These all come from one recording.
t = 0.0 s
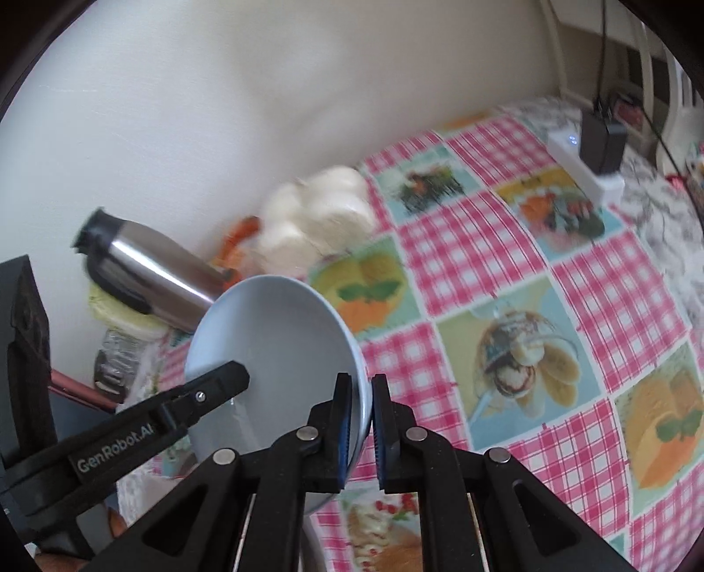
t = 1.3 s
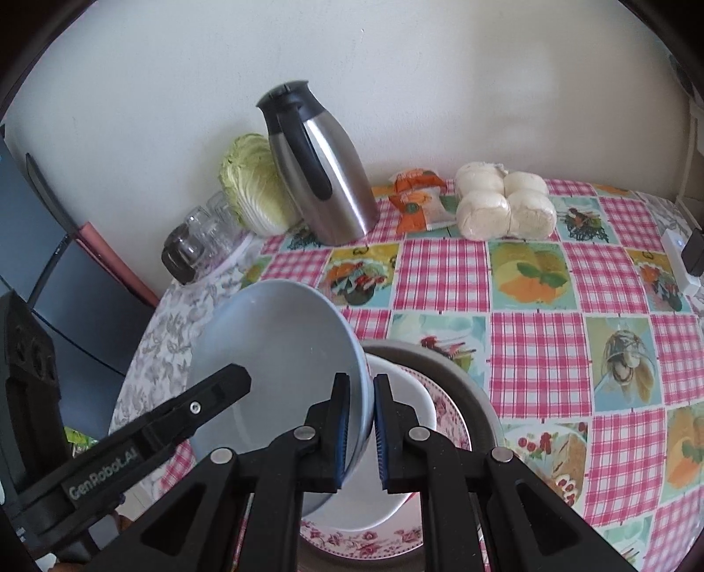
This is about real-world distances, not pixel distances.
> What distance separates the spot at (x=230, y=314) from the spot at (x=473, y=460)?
139 millimeters
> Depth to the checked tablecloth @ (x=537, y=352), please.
249 millimeters
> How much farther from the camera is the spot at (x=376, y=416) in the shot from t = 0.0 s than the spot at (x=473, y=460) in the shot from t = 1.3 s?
21 millimeters
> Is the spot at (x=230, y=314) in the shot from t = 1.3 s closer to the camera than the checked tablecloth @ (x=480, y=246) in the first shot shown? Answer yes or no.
Yes
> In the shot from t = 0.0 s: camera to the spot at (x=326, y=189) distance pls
282 millimeters
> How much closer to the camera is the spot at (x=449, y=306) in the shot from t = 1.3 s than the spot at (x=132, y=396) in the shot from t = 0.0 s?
150 millimeters
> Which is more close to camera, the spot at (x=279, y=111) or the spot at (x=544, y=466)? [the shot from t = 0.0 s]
The spot at (x=544, y=466)
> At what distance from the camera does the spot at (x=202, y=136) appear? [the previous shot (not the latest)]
324 millimeters
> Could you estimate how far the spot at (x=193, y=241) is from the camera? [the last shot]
567 millimeters
